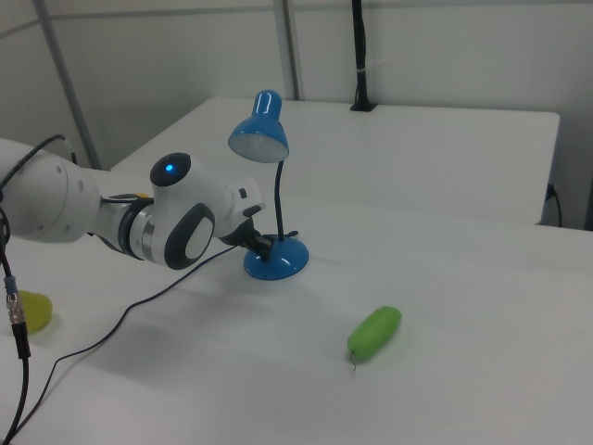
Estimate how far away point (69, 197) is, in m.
0.661
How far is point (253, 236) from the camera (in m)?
1.049
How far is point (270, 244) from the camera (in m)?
1.064
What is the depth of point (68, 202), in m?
0.661
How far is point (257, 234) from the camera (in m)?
1.060
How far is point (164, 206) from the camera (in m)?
0.860
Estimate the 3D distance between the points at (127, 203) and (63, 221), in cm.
25.2
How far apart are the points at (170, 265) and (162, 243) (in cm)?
4.1
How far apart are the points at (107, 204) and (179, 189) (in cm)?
12.1
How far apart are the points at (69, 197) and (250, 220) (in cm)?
41.8
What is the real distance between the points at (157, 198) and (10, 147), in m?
0.270
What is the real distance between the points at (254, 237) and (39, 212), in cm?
46.8
